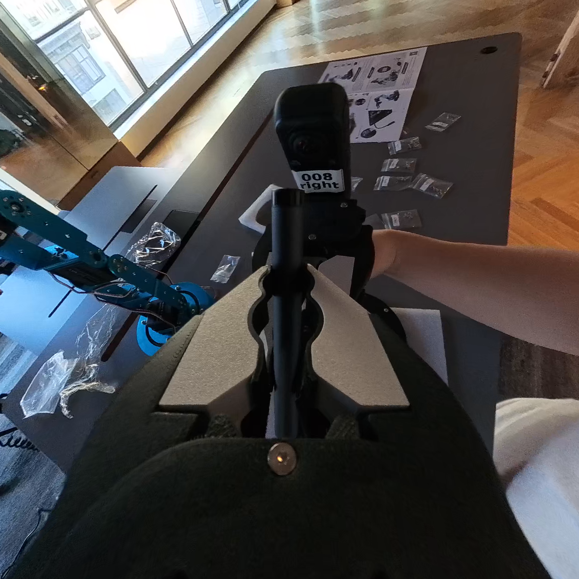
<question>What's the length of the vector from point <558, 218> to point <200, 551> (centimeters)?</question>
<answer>212.4</answer>
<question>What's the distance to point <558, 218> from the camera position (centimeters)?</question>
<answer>140.3</answer>
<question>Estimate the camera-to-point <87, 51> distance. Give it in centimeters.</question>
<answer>269.7</answer>
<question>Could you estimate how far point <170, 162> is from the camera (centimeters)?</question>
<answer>294.0</answer>
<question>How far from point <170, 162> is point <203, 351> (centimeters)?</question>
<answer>354.7</answer>
